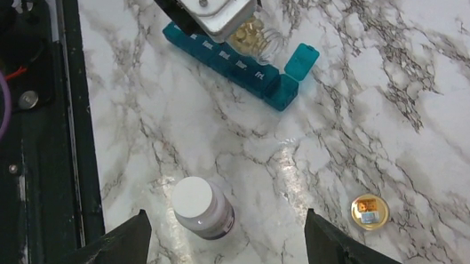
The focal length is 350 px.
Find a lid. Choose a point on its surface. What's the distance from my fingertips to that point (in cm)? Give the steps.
Where the fingertips would meet: pixel (226, 225), depth ≈ 14.9 cm
Lid: pixel (191, 198), depth ≈ 31.0 cm
Ahead = object depth - fingertip depth = 31.0 - 14.9 = 16.1 cm
Right of the fingertips ≈ -3.7 cm
Down from the fingertips ≈ -0.2 cm
Total distance = √(ahead² + right² + down²) = √(16.1² + (-3.7)² + (-0.2)²) = 16.5 cm
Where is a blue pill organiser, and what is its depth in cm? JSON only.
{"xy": [270, 85], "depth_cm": 41.2}
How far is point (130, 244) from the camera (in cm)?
12.3
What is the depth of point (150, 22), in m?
0.503
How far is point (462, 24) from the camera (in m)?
0.424
